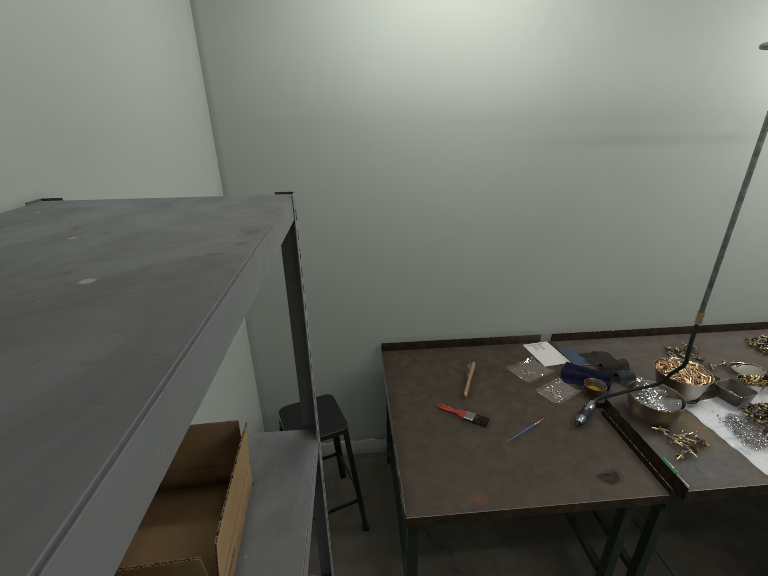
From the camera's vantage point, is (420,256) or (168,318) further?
(420,256)

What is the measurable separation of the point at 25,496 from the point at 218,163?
1799 millimetres

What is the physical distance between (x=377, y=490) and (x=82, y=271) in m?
2.185

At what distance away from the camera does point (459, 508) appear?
4.198 feet

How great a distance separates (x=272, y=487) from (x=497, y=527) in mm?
1655

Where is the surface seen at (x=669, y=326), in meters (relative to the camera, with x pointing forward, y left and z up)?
(2.292, -1.653, -0.223)

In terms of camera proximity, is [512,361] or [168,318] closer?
[168,318]

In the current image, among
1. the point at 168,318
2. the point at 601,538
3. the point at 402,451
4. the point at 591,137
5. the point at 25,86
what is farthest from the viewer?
the point at 601,538

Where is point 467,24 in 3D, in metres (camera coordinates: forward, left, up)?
(1.605, -0.339, 1.068)

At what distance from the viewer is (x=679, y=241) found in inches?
81.82

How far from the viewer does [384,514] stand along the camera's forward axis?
208.5 cm

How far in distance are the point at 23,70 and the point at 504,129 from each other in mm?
1631

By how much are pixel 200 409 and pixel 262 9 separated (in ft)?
5.009

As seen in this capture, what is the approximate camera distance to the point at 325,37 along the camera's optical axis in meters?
1.581

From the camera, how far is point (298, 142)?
5.668ft

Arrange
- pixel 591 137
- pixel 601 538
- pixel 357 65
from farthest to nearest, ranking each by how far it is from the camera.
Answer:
1. pixel 601 538
2. pixel 591 137
3. pixel 357 65

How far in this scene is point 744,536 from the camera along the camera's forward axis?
1953 mm

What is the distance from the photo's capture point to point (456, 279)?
205.6cm

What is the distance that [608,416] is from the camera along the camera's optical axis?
1623mm

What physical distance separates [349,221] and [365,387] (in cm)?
97.6

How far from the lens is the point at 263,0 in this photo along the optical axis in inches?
59.67

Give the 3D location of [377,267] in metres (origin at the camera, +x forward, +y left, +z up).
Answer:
(1.992, 0.033, 0.103)

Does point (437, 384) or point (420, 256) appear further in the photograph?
point (420, 256)
